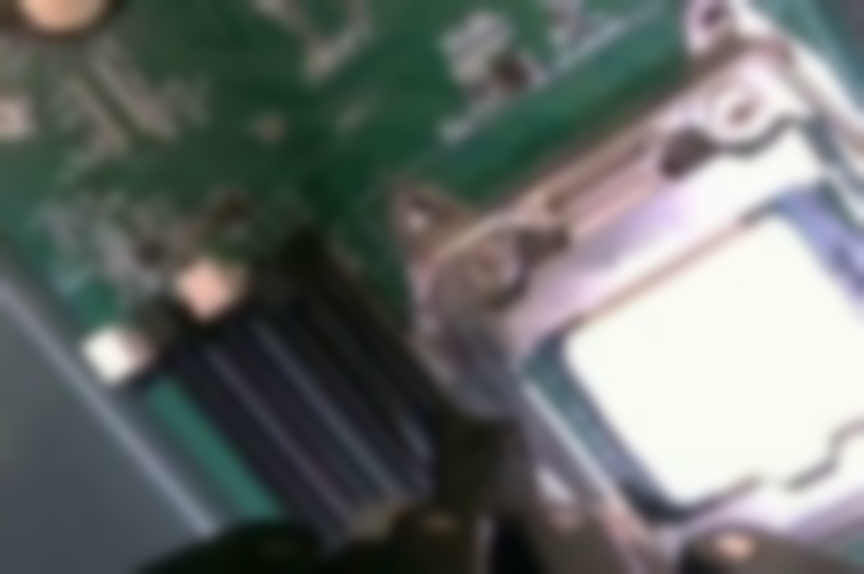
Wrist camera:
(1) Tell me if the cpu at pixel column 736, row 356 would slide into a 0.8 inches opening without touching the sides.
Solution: no
